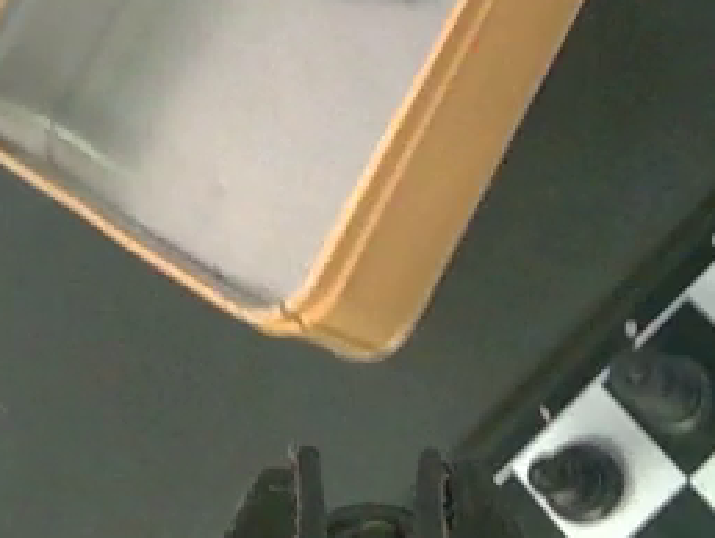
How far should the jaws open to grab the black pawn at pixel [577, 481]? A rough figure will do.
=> Somewhere near 2 centimeters.
